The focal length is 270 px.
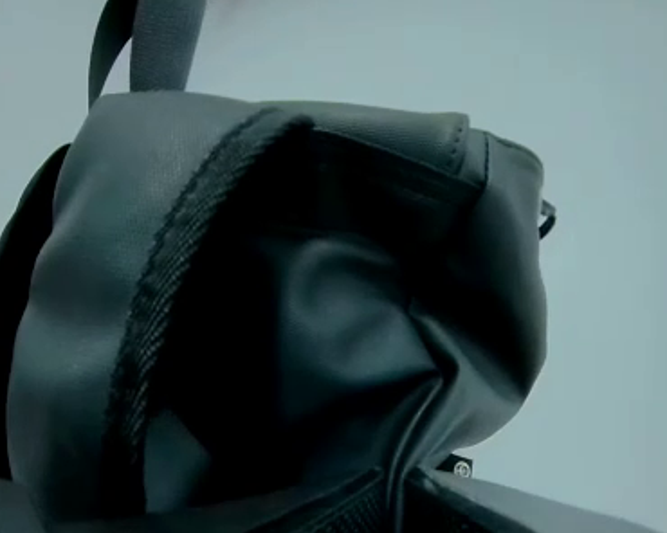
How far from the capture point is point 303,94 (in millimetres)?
511

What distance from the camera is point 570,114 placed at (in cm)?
29.5

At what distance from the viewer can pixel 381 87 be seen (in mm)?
427

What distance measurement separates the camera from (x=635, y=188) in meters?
0.232

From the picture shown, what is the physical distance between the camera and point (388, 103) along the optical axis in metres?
0.412

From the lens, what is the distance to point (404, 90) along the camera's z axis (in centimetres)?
40.5
